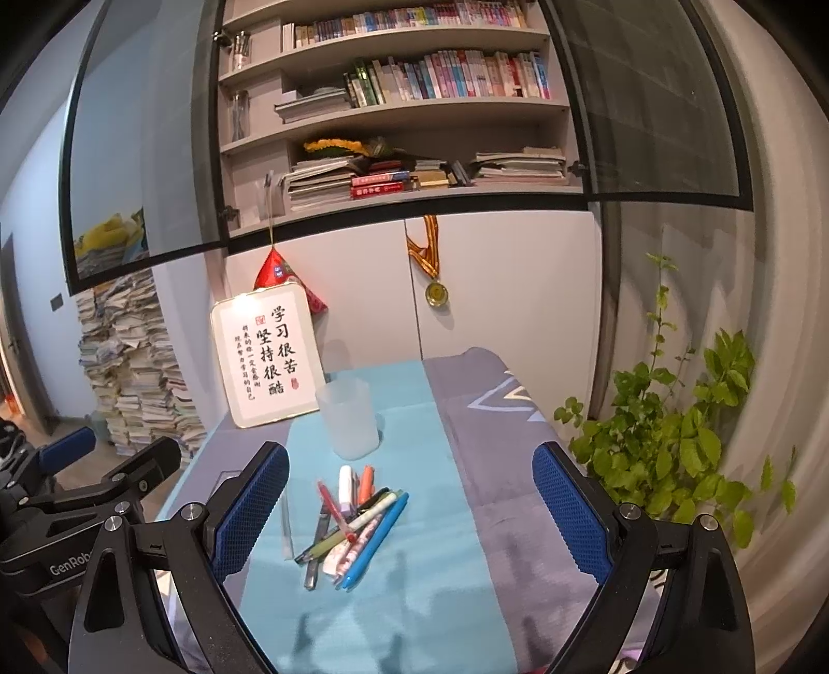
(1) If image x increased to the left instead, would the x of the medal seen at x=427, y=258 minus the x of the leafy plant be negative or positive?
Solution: positive
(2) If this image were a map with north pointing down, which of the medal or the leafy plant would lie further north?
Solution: the leafy plant
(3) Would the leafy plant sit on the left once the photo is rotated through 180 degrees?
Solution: yes
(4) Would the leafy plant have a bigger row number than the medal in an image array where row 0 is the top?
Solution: yes
